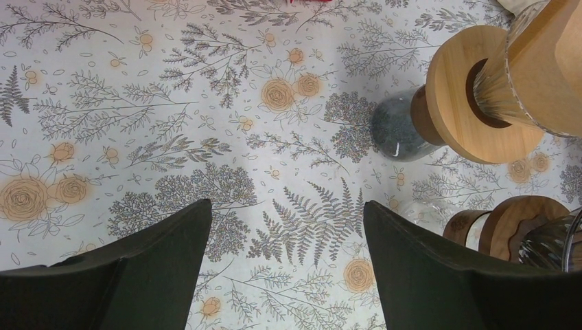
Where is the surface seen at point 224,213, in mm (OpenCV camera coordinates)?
(-76, 50, 327)

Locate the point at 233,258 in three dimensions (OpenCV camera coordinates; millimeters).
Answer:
(-65, 100, 325)

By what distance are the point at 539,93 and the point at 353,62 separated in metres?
0.234

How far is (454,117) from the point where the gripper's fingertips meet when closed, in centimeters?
16.9

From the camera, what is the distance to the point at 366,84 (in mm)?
380

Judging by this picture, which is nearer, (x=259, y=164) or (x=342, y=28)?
(x=259, y=164)

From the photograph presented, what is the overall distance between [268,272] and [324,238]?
0.247 ft

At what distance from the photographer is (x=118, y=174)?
30.6 cm

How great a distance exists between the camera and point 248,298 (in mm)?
325

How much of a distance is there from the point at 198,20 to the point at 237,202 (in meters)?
0.214

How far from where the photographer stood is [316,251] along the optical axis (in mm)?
347

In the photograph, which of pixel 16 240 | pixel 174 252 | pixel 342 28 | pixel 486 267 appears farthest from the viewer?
pixel 342 28

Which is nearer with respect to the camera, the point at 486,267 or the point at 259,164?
the point at 486,267

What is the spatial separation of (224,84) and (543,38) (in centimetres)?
28.1

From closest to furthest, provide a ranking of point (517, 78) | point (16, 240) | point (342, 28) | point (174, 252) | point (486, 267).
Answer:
point (486, 267), point (174, 252), point (517, 78), point (16, 240), point (342, 28)

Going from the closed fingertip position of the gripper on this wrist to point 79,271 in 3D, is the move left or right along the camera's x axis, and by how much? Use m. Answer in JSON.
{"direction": "left", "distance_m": 0.041}

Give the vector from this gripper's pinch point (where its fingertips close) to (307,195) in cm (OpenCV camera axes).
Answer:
(2.0, 1.4, 20.1)

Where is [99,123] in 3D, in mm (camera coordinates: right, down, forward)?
(-202, -47, 306)

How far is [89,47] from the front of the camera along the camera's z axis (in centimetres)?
31.0

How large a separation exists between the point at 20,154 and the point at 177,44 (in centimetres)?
19.2

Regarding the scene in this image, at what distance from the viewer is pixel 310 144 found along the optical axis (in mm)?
356

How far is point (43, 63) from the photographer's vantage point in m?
0.299

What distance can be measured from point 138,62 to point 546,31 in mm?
350

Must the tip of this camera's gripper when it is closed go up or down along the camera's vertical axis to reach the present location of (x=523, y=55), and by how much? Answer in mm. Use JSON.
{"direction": "up", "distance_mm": 87}

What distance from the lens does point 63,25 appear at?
1.005ft

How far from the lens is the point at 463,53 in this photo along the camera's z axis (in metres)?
0.243

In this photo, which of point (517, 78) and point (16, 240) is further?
point (16, 240)
